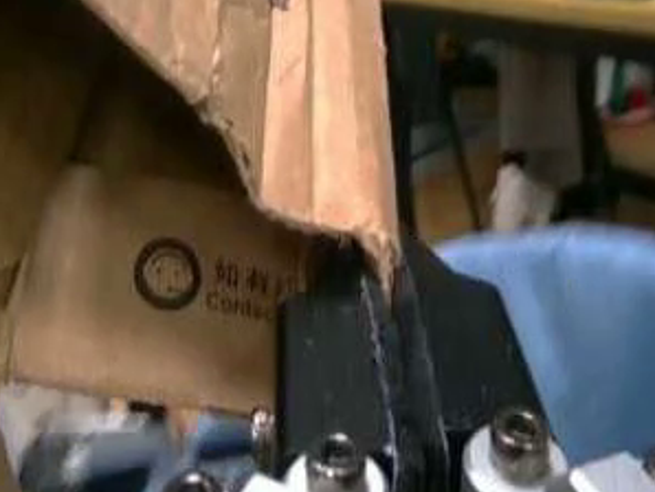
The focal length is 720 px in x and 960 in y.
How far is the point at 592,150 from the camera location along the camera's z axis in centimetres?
215.4

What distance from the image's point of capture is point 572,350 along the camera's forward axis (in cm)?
25.7

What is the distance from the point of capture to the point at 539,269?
0.26 meters

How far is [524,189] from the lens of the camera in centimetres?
200.9

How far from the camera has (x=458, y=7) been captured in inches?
57.78

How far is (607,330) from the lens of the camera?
0.795 ft
